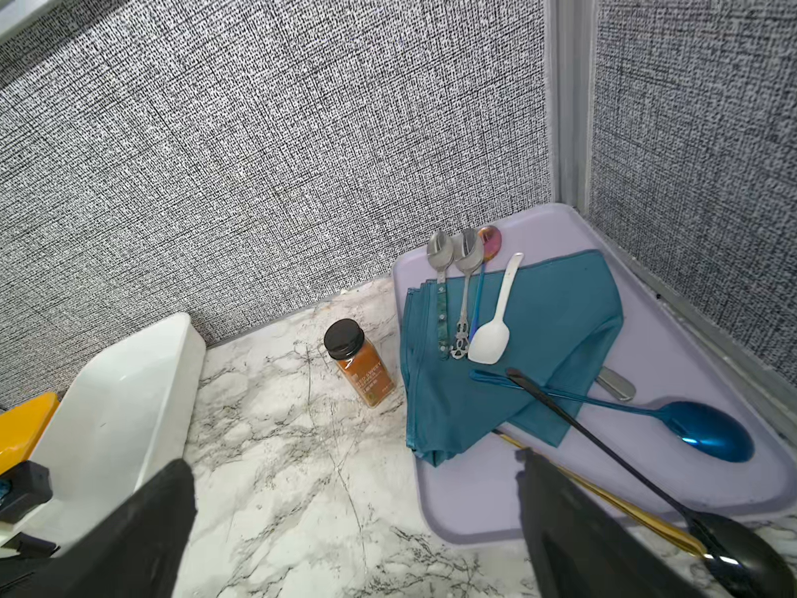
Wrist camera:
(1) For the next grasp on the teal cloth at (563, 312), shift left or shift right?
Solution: The answer is right.
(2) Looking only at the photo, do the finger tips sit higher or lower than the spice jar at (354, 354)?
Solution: The finger tips are lower in the photo.
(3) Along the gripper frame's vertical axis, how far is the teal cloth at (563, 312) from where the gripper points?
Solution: Go 4.0 inches down.
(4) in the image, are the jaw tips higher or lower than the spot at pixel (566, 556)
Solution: The jaw tips are higher in the image.
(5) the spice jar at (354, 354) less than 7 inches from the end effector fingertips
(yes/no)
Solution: no
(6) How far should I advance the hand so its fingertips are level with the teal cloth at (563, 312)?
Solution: I'd say 10.5 inches.
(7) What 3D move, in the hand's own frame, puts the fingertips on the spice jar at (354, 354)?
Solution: Go 0.1 inches left, 5.0 inches down and 9.0 inches forward.
